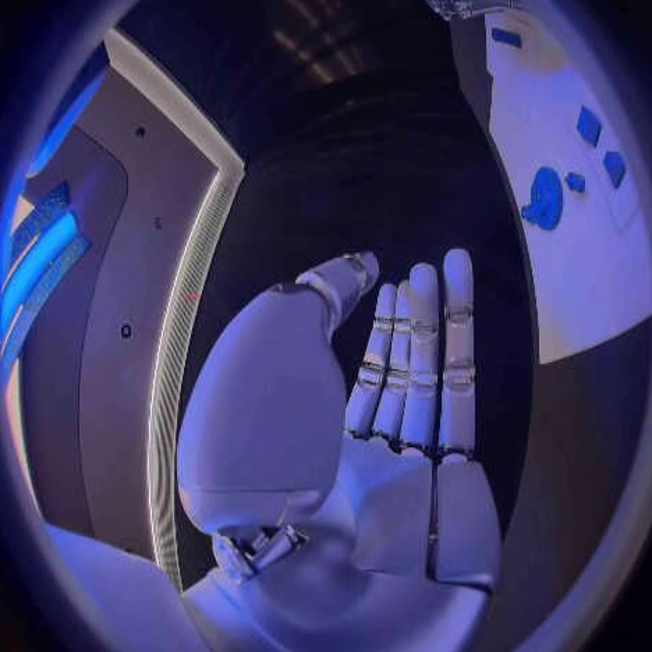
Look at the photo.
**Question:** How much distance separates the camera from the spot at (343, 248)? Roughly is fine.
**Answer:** Around 699 millimetres

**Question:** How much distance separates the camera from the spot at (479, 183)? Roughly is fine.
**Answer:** Around 470 millimetres

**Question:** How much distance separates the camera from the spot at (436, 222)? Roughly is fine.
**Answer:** Around 537 millimetres

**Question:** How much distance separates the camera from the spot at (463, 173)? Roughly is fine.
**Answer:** Around 507 millimetres

